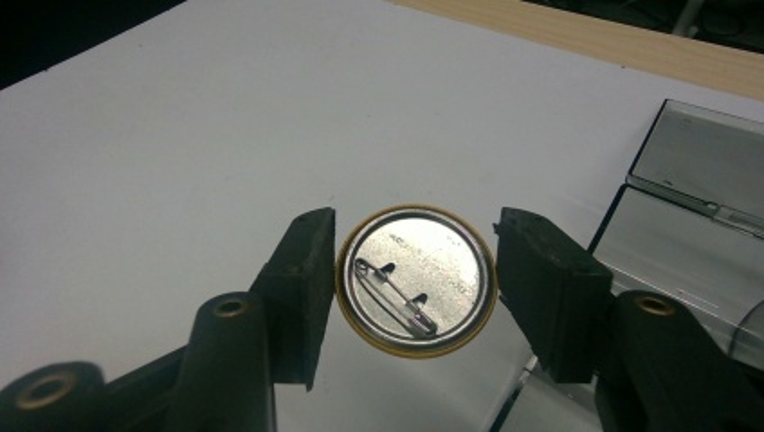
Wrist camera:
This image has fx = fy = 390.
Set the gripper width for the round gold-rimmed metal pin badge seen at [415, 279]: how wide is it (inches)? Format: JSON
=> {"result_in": 1.4}
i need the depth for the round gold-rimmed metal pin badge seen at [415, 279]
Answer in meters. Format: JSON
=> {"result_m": 0.089}
